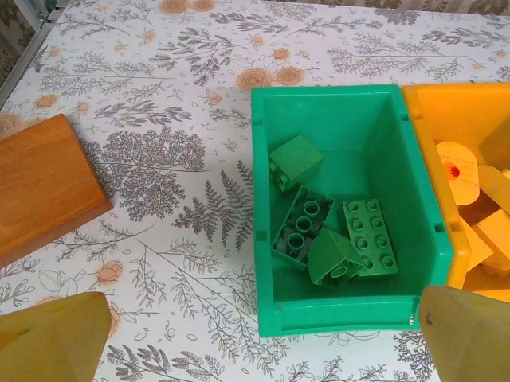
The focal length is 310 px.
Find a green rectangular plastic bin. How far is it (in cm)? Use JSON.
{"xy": [358, 125], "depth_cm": 27.6}
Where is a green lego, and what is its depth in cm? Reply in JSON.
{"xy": [295, 162], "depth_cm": 26.9}
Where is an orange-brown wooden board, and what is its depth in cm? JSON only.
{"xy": [52, 192], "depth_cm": 27.5}
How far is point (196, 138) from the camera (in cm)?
32.3
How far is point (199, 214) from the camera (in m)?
0.284
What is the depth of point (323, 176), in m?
0.296
